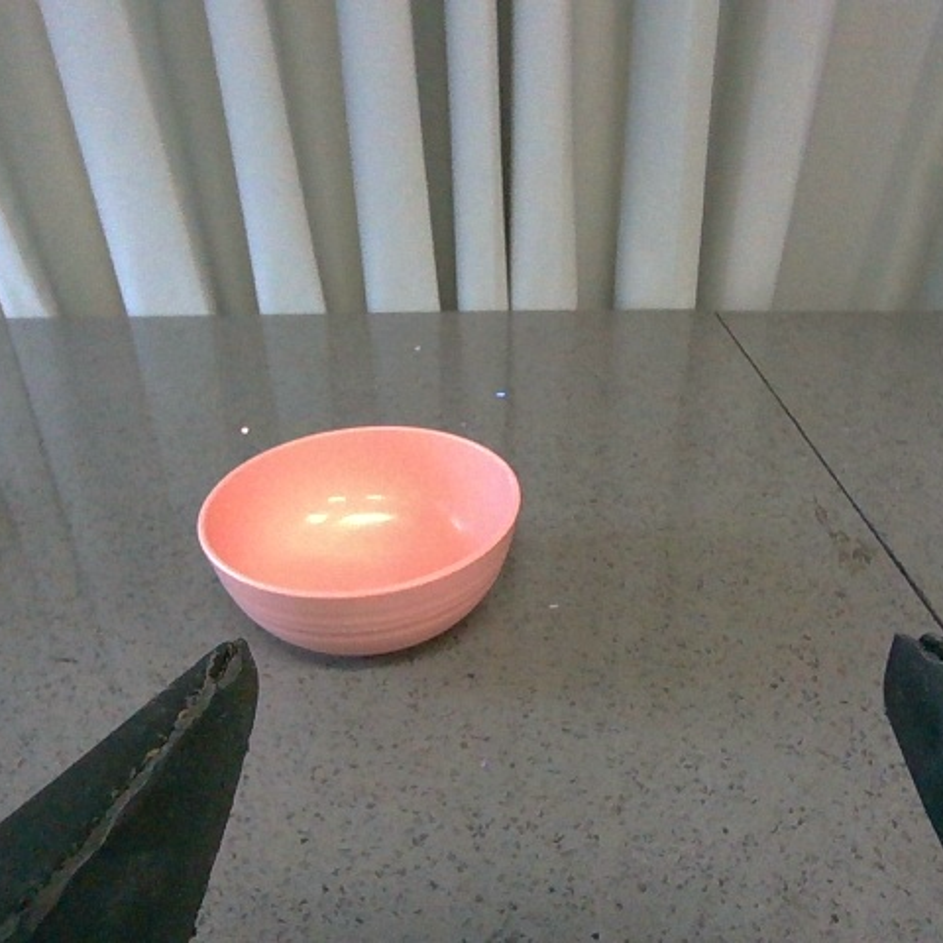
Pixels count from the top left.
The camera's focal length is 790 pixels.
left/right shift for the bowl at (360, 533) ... 7.1 cm to the left
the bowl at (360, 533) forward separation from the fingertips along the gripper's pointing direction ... 24.9 cm
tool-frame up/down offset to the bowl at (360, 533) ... 14.8 cm down
